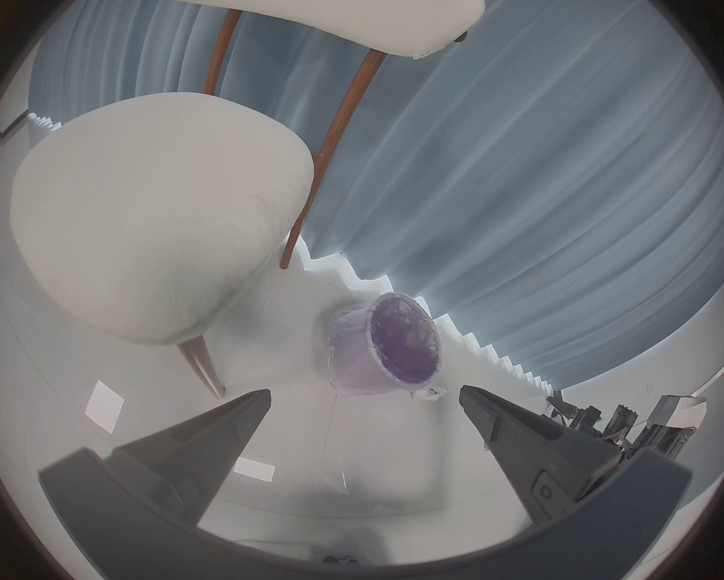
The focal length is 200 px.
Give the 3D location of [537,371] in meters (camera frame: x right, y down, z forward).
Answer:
(1.270, 0.586, 1.127)

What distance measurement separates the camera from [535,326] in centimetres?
81.1

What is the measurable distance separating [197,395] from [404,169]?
82.3 centimetres

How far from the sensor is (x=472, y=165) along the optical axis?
1.324 feet

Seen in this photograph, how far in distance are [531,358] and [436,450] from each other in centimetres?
94.0

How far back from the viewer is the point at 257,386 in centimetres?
47.7

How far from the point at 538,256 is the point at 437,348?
18.62 inches

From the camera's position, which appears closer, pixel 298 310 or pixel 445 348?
pixel 298 310

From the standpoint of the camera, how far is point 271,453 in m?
0.397

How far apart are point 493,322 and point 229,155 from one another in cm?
107.0

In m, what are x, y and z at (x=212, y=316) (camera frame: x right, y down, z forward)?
(-0.095, 0.017, 0.111)

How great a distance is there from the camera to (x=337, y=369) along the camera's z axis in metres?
0.487

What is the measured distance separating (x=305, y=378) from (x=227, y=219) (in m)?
0.527

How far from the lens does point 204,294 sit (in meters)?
0.101

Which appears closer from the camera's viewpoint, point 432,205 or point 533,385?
point 432,205

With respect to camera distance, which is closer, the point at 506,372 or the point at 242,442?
the point at 242,442

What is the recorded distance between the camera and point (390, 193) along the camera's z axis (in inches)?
23.39

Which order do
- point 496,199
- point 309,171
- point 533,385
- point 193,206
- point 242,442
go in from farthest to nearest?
point 533,385 > point 496,199 > point 309,171 > point 193,206 > point 242,442

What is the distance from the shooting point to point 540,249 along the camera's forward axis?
53.5 cm

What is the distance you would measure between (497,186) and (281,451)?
92.8cm

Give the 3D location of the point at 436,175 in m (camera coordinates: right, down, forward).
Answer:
(0.193, -0.298, 0.472)

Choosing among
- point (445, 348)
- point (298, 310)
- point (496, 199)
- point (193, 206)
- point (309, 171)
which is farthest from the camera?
point (445, 348)

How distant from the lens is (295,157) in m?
0.232
